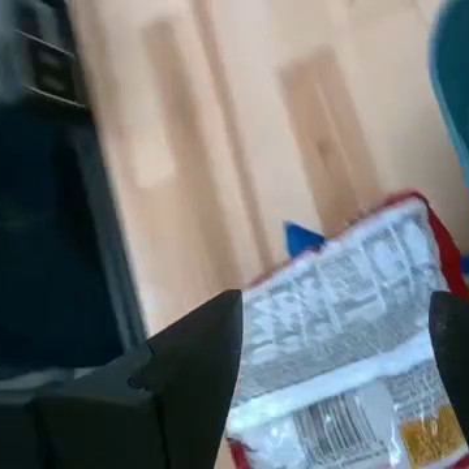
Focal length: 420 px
The in-plane displacement between the gripper axis and the white-and-red noodle packet seen at (340,325) amounts to 0.01 m to the right and 0.05 m down.
Along the camera's viewing axis, the white-and-red noodle packet seen at (340,325) is 0.18 m out.
